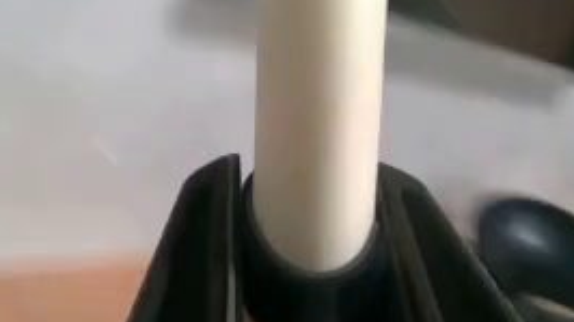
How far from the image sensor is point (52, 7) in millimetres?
546

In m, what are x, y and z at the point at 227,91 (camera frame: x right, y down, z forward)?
(-0.061, -0.067, 0.708)

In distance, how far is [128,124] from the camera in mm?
658

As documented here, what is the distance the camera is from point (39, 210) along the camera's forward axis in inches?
25.66

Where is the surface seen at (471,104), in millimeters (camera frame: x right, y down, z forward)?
(241, -72, 953)

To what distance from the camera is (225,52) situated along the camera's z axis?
683mm

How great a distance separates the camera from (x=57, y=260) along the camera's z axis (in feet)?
2.311

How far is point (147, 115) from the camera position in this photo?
66.8cm

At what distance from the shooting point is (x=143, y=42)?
617 millimetres

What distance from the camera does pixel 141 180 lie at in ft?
2.338

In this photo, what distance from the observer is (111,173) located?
0.681m

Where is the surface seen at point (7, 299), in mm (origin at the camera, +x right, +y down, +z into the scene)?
(-273, 134, 663)
